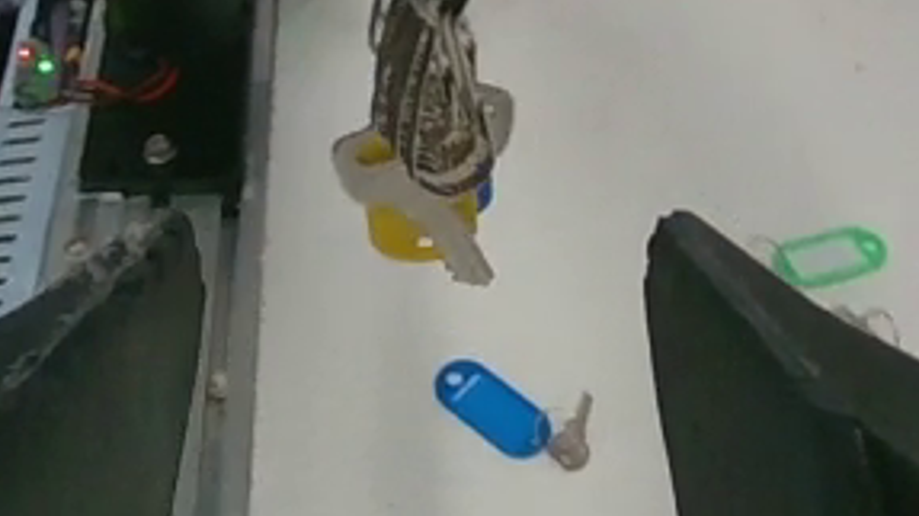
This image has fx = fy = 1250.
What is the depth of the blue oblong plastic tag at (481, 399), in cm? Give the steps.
Physical size ≈ 4.6 cm
Edges: (444, 370), (542, 447)
Size in pixels = sqrt((542 - 444)^2 + (447 - 370)^2) = 125 px
Depth = focal length * physical size / size in pixels = 1250 * 4.6 / 125 = 46.0 cm
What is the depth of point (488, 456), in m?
0.442
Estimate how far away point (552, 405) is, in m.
0.456
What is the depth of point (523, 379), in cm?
46.4
